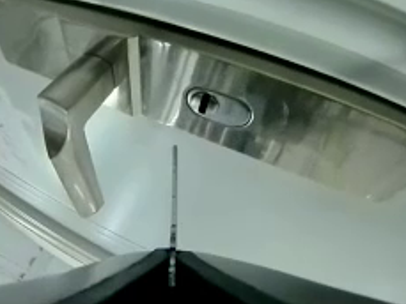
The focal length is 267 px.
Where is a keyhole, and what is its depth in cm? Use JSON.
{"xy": [220, 108], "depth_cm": 14.3}
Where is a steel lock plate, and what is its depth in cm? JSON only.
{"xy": [344, 140], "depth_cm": 12.2}
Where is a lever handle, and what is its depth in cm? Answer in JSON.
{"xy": [73, 130], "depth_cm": 13.9}
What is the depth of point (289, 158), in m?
0.149
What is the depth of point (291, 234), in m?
0.225
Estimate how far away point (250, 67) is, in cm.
11.7
